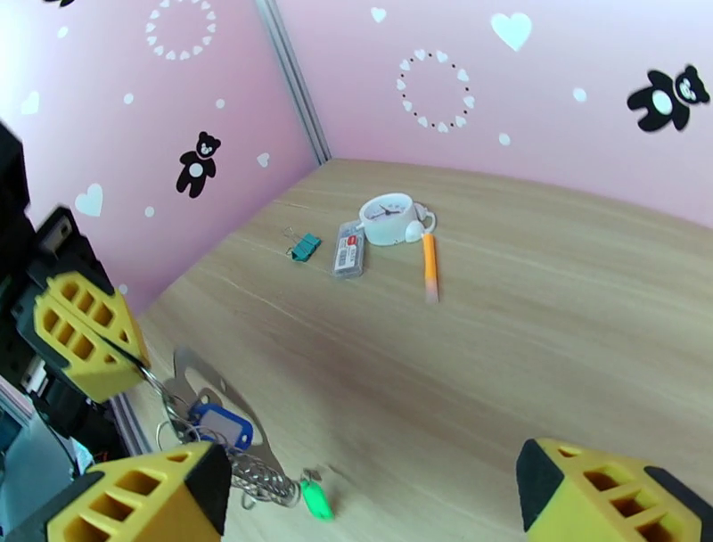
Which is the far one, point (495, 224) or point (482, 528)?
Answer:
point (495, 224)
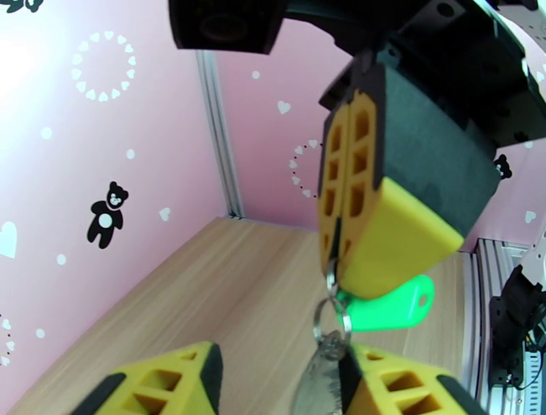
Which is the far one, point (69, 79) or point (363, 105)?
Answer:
point (69, 79)
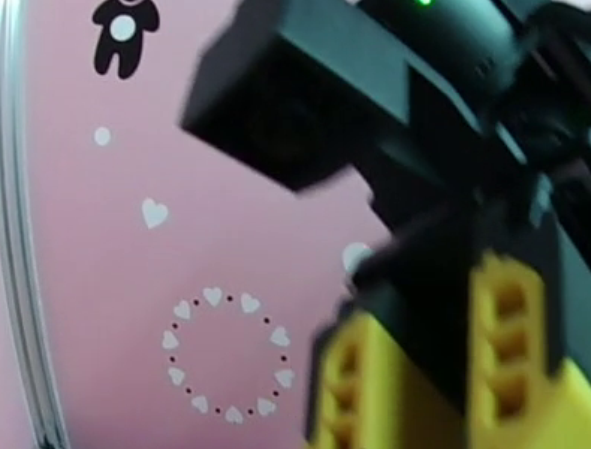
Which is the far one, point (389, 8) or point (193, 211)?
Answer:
point (193, 211)
